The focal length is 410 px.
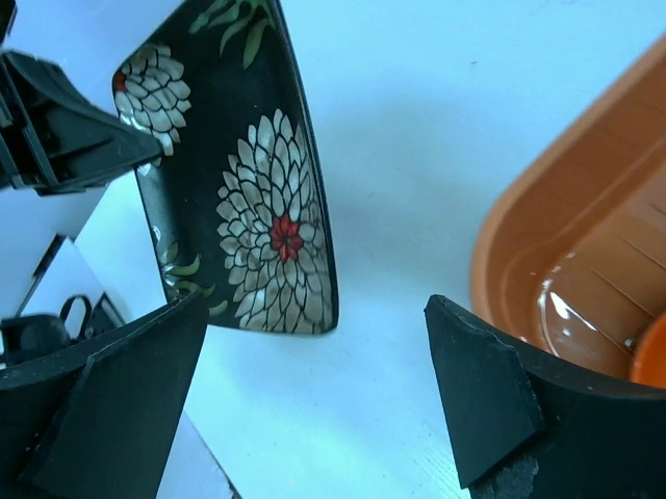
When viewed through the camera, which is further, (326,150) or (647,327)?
(326,150)

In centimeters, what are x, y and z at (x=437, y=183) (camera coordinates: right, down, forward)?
(10.7, -7.5, 42.0)

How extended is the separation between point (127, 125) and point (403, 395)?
32.5cm

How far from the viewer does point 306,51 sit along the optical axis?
1.869 feet

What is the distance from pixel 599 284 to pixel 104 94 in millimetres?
771

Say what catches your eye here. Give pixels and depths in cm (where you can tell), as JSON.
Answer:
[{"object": "red-orange plate", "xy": [654, 359]}, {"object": "bin", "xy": [562, 250], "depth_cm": 31.4}]

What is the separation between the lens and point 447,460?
34.6 cm

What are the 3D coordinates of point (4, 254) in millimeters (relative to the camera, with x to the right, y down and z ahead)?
(-588, -3, 721)

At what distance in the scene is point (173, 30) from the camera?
0.241 m

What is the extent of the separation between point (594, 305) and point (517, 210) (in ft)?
0.476

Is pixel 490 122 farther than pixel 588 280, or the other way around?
pixel 490 122

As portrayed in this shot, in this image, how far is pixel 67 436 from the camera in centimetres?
7.2

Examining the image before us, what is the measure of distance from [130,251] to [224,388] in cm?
30.8

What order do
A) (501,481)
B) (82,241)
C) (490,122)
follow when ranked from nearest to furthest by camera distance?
(501,481)
(490,122)
(82,241)

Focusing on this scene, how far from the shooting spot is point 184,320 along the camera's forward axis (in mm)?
127

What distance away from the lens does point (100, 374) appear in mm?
82

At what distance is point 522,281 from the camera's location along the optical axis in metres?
0.293

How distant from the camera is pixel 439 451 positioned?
1.153 feet
